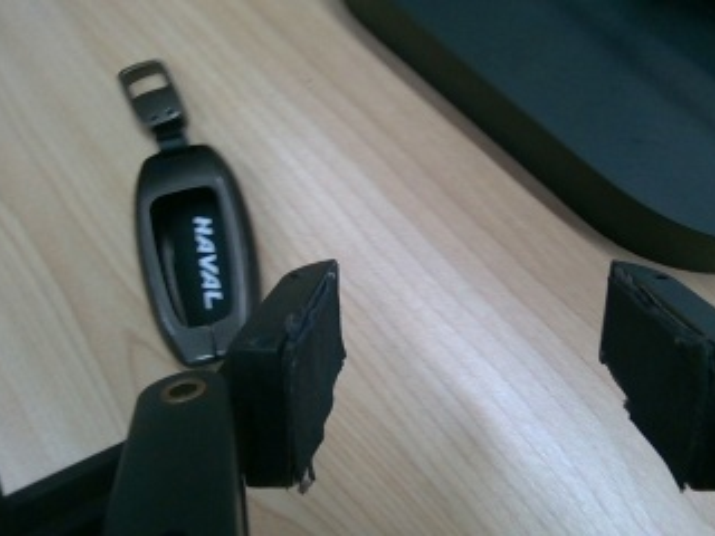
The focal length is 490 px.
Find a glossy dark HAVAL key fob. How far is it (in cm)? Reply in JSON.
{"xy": [193, 226], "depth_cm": 18.2}
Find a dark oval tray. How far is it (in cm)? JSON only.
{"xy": [698, 117], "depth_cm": 23.3}
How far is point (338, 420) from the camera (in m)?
0.172
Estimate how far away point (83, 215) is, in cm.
19.7
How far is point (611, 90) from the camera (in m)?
0.237
